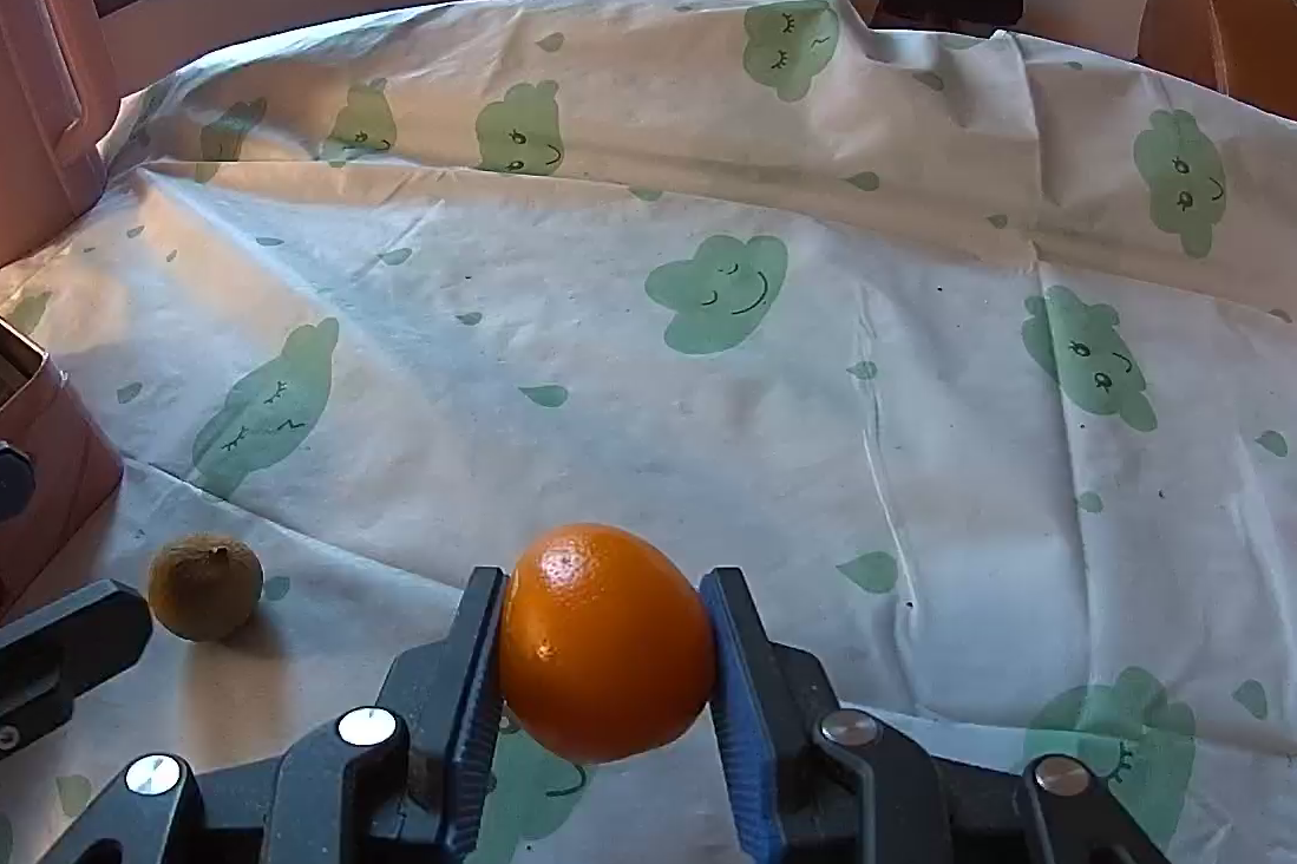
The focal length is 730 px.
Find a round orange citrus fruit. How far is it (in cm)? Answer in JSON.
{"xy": [607, 649], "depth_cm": 9.5}
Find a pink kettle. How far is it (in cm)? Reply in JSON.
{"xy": [17, 100], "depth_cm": 31.2}
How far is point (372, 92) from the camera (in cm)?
33.3
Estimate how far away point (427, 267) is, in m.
0.26
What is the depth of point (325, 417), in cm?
20.3
